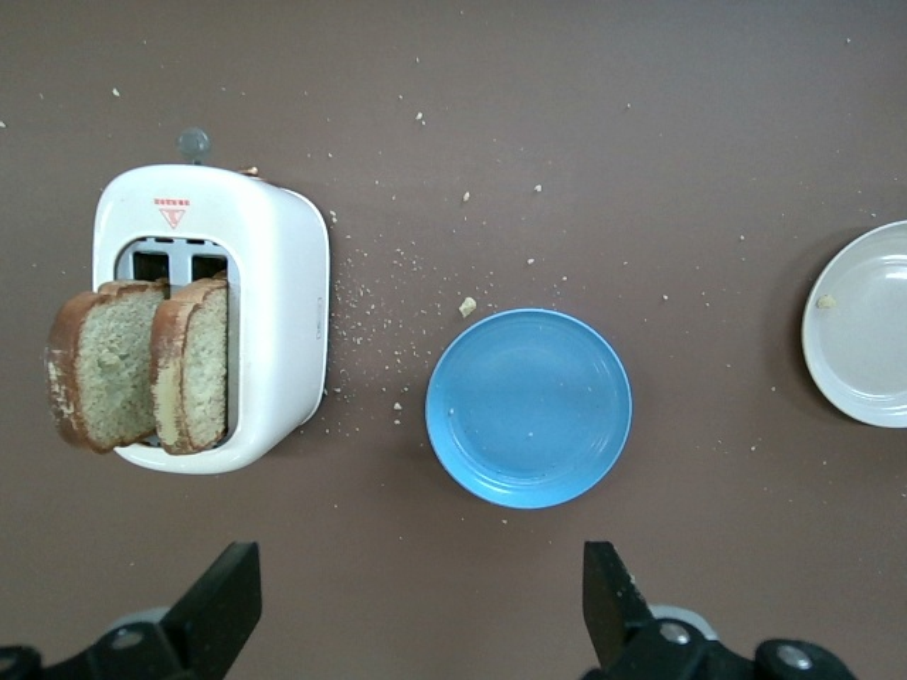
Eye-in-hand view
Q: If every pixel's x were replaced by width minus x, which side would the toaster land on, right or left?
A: right
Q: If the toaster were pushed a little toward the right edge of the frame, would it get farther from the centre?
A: no
